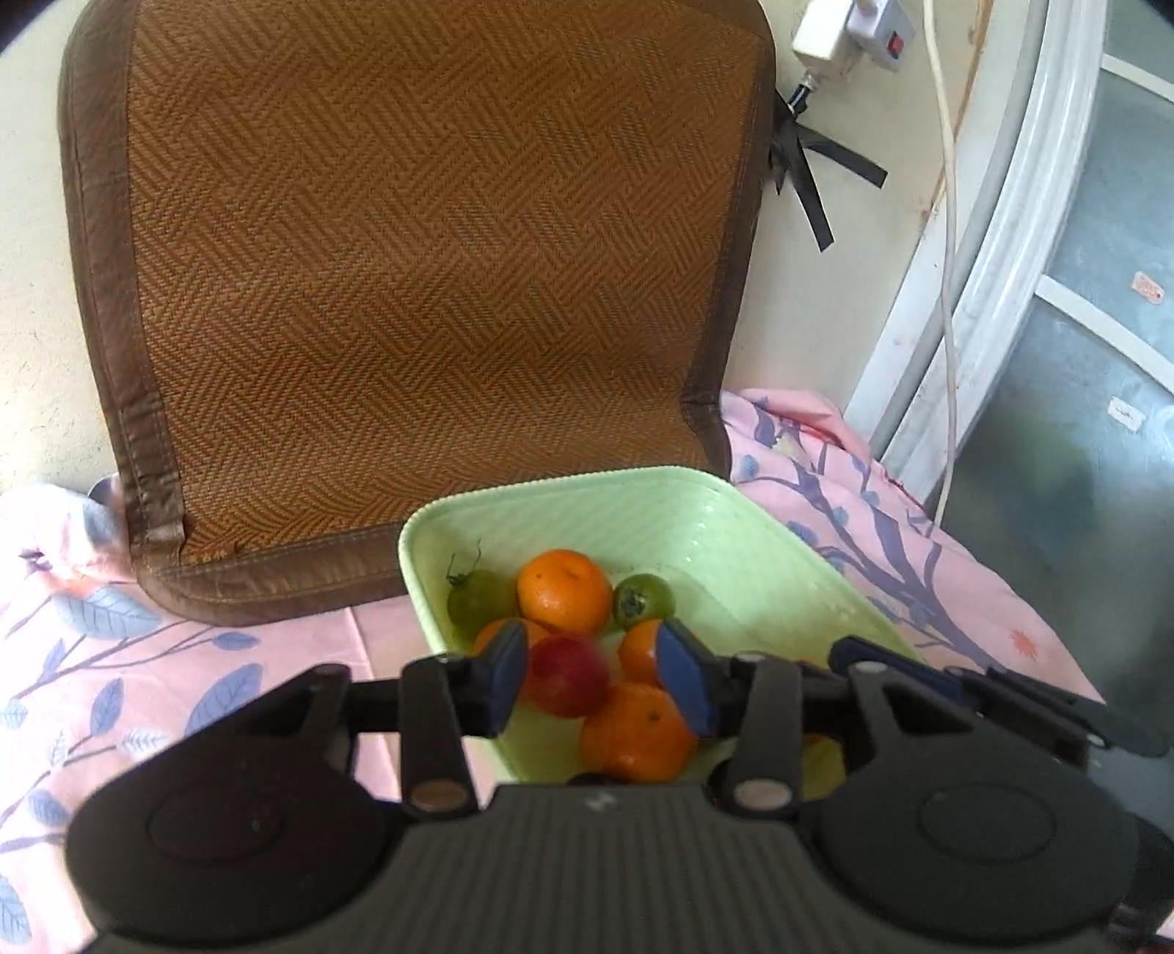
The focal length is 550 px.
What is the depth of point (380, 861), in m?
0.047
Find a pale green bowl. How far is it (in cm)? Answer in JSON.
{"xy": [558, 489], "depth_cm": 23.7}
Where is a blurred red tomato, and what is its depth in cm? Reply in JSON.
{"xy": [569, 676], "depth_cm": 17.0}
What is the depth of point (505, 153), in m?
0.212
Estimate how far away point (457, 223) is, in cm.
22.3
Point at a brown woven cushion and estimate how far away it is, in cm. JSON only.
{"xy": [412, 294], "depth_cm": 23.2}
